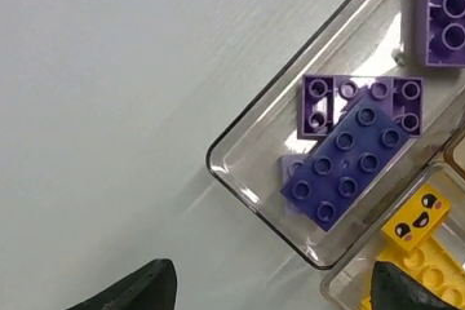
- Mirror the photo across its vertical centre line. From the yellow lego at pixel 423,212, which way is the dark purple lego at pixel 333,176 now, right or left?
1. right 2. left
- 1
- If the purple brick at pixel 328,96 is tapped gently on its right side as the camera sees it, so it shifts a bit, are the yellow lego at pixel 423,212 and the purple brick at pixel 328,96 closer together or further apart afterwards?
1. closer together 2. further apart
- 2
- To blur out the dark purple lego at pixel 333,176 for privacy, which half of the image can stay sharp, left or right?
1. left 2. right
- 1
